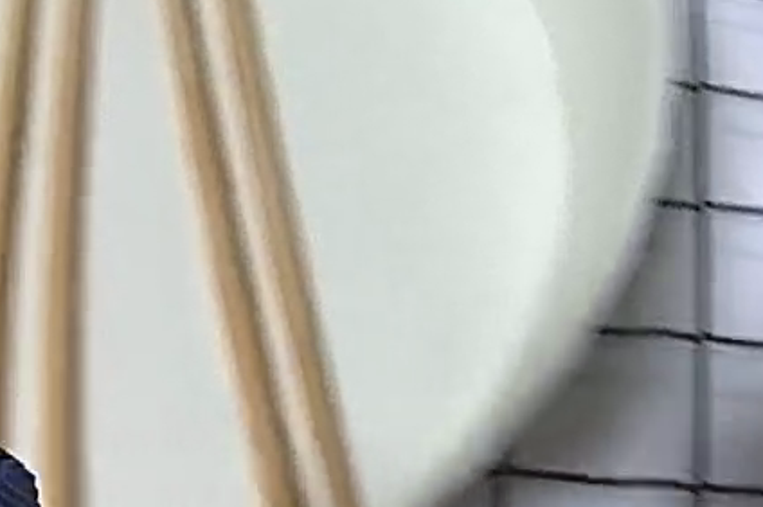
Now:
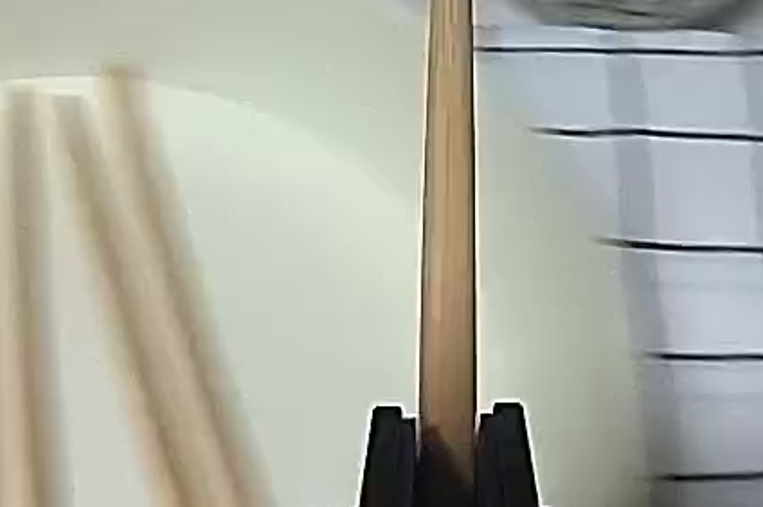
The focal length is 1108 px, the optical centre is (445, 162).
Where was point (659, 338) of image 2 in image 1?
[705, 70]
